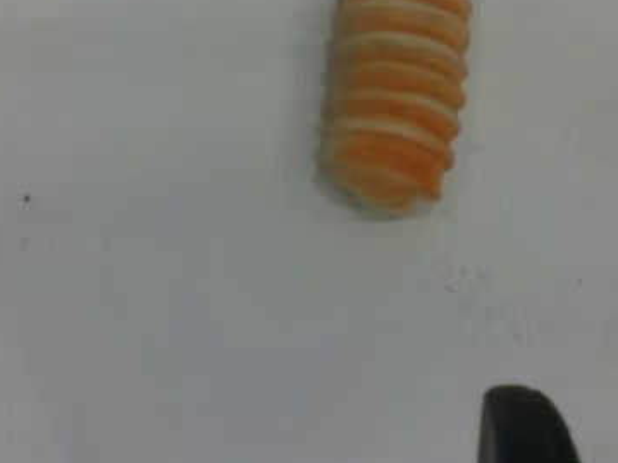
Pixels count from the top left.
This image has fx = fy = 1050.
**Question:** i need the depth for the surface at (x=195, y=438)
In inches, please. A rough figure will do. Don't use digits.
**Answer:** Sixteen inches

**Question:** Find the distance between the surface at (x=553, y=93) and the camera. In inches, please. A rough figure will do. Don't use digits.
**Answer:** Twenty inches

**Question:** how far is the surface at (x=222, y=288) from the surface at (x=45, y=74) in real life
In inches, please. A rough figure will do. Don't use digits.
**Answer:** Five inches

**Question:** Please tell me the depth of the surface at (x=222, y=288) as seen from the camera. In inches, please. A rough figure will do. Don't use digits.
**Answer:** Seventeen inches

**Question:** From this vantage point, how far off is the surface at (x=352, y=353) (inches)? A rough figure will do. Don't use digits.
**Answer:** Seventeen inches

